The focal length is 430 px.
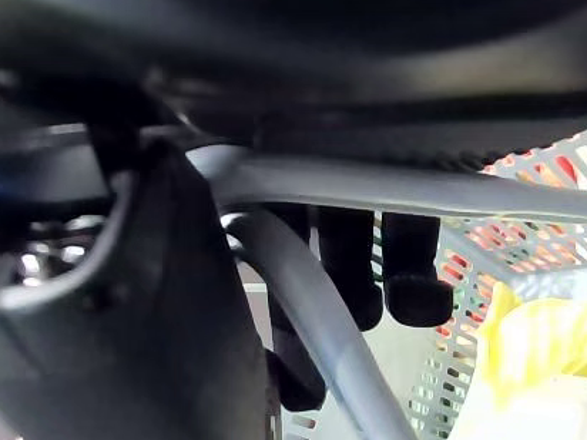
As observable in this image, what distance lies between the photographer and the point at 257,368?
8.2 centimetres

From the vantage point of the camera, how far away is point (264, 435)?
8.7 cm

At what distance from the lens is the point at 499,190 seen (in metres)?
0.08

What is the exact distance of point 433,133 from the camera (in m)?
0.06

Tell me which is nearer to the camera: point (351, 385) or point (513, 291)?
point (351, 385)

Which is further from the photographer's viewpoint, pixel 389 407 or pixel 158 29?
pixel 389 407

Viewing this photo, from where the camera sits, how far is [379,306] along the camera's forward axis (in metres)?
0.13

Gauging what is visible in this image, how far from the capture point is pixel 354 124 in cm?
5.7

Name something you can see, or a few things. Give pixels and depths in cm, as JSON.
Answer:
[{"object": "cabbage", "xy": [554, 339], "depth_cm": 24.7}]

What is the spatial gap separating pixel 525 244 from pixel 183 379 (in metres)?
0.31

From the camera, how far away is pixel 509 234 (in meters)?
0.33

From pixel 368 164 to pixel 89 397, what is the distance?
2.04 inches

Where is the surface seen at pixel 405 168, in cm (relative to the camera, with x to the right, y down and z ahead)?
(1.9, -0.9, 7.3)

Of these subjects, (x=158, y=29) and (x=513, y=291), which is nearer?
(x=158, y=29)

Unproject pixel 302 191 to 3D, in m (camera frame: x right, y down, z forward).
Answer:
(0.002, -0.005, 0.073)

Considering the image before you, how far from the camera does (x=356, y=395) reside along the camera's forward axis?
0.08m

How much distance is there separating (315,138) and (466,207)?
0.04 m

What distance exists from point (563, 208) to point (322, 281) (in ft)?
0.20
